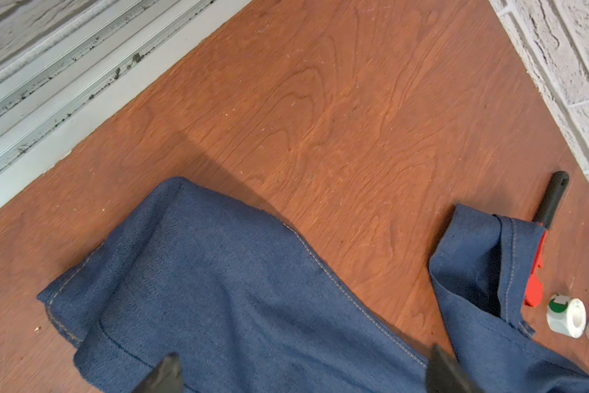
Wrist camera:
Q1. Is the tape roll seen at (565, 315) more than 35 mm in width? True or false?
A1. true

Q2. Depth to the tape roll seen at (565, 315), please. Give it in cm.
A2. 47.4

